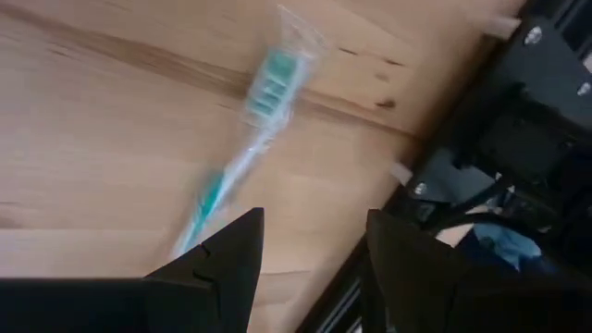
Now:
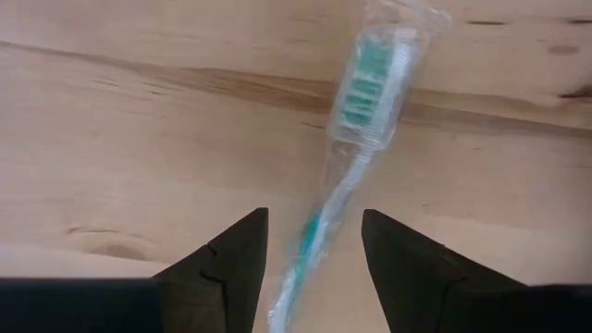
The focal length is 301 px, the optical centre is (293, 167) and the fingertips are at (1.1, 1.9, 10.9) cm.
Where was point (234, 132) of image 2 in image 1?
[150, 104]
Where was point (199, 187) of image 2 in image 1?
[103, 151]
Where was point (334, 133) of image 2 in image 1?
[244, 117]
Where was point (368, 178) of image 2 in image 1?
[266, 153]
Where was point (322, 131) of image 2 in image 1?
[230, 112]
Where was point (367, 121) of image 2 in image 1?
[272, 112]
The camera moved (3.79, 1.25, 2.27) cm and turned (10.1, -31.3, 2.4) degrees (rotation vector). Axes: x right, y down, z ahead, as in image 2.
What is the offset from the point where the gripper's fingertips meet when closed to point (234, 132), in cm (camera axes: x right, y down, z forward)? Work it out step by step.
Match in image 1: (150, 104)
Lens distortion: small
Without the rotation = (150, 104) rotated by (-10.1, 31.3, -2.4) degrees = (324, 164)
Disparity in x = 324 - 234 = 90 px
Pixels from centre = 324 - 293 = 31 px
Depth = (focal length * move right - pixels from centre * move ahead) / disparity = (301 * 3.79 - 31 * 2.27) / 90 = (1140.79 - 70.37) / 90 = 1070.42 / 90 = 11.9 cm
Right of the camera = (x - centre x) * depth / focal length = (234 - 293) * 11.9 / 301 = -2.3 cm
Down from the camera = (y - centre y) * depth / focal length = (132 - 167) * 11.9 / 301 = -1.4 cm
From the fingertips = (right, down, depth) - fingertips = (-2.3, -1.4, 11.9) - (1.1, 1.9, 10.9) = (-3.4, -3.3, 1.0) cm
Between the fingers? no
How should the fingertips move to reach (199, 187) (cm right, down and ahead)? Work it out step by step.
Match in image 1: (103, 151)
Lens distortion: small
Without the rotation = (103, 151) rotated by (-10.1, 31.3, -2.4) degrees = (288, 208)
Disparity in x = 288 - 199 = 89 px
Pixels from centre = 288 - 293 = -5 px
Depth = (focal length * move right - pixels from centre * move ahead) / disparity = (301 * 3.79 - (-5) * 2.27) / 89 = (1140.79 - (-11.35)) / 89 = 1152.14 / 89 = 12.9 cm
Right of the camera = (x - centre x) * depth / focal length = (199 - 293) * 12.9 / 301 = -4.0 cm
Down from the camera = (y - centre y) * depth / focal length = (187 - 167) * 12.9 / 301 = 0.9 cm
From the fingertips = (right, down, depth) - fingertips = (-4.0, 0.9, 12.9) - (1.1, 1.9, 10.9) = (-5.1, -1.0, 2.0) cm
Between the fingers? no
